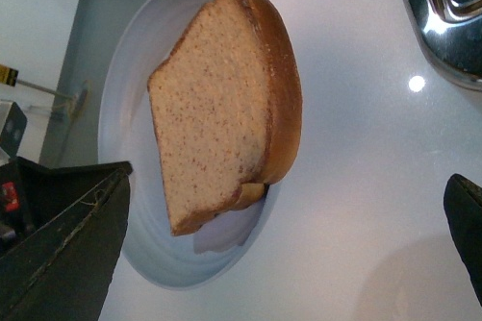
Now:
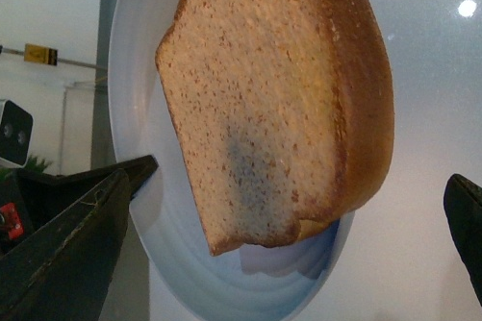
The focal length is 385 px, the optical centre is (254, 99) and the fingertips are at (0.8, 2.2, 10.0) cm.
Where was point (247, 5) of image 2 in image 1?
[225, 51]
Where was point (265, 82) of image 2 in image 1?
[230, 98]
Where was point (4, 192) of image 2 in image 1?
[6, 173]
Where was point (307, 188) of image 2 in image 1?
[248, 163]
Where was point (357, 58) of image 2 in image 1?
[283, 86]
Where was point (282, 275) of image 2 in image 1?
[225, 250]
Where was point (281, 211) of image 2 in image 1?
[231, 182]
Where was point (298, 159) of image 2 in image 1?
[245, 145]
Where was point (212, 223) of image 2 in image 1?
[177, 207]
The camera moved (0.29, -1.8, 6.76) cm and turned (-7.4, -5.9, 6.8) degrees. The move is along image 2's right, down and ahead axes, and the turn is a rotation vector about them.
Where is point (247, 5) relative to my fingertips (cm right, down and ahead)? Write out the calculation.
In image 1: (225, 51)
Lens distortion: small
With the camera's turn undone = (225, 51) rotated by (7.4, 5.9, -6.8) degrees = (256, 1)
Disparity in x = 256 - 247 = 9 px, too small to triangulate
Depth by eye ≈ 11.3 cm
Right of the camera = (x - centre x) · depth / focal length = (247 - 254) · 11.3 / 385 = -0.2 cm
Down from the camera = (y - centre y) · depth / focal length = (5 - 99) · 11.3 / 385 = -2.8 cm
From the fingertips = (right, down, depth) - fingertips = (-0.2, -2.8, 11.3) - (0.8, 2.2, 10.0) = (-1.0, -5.0, 1.3) cm
Would closing now pinch that exact spot? no
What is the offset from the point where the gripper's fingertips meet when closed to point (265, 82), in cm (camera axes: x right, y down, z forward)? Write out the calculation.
In image 1: (230, 98)
Lens distortion: small
With the camera's turn undone = (230, 98) rotated by (7.4, 5.9, -6.8) degrees = (267, 49)
Disparity in y = 49 - 82 = -33 px
Pixels from centre = 49 - 99 = -50 px
Depth = (focal length · move down - pixels from centre · move ahead) / disparity = (385 · (-1.8) - (-50) · 6.76) / (-33) = (-693 - (-338)) / (-33) = -355 / (-33) = 10.8 cm
Right of the camera = (x - centre x) · depth / focal length = (265 - 254) · 10.8 / 385 = 0.3 cm
Down from the camera = (y - centre y) · depth / focal length = (82 - 99) · 10.8 / 385 = -0.5 cm
From the fingertips = (right, down, depth) - fingertips = (0.3, -0.5, 10.8) - (0.8, 2.2, 10.0) = (-0.5, -2.7, 0.8) cm
Would closing now pinch that exact spot? no
